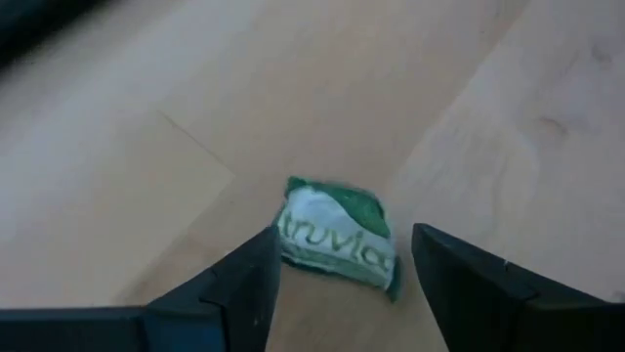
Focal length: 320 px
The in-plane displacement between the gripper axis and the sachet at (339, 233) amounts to 0.3 cm to the left and 0.6 cm up.
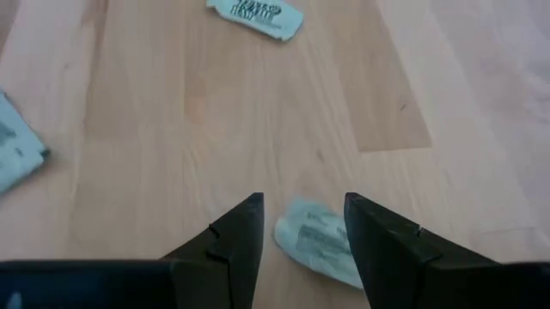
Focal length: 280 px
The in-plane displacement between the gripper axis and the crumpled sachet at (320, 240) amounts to 1.0 cm to the right and 2.7 cm down.
